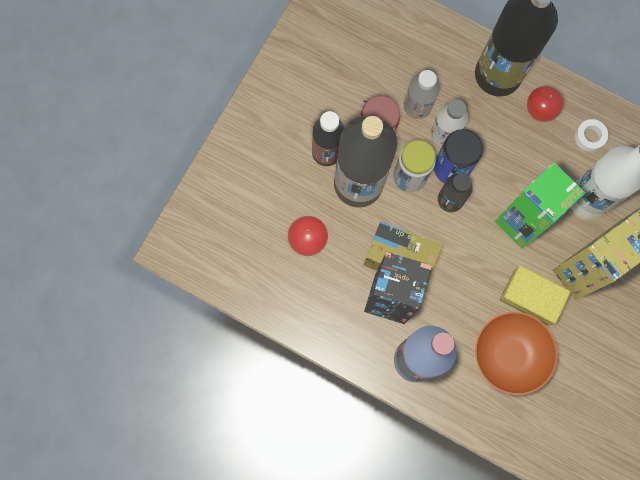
The camera is separated from the can at pixel x=458, y=154 by one hundred fifty centimetres.
The camera is separated from the spot at x=523, y=351 by one hundred fifty-six centimetres.
The camera is separated from the bottle at pixel x=364, y=160 by one hundred thirty-six centimetres.
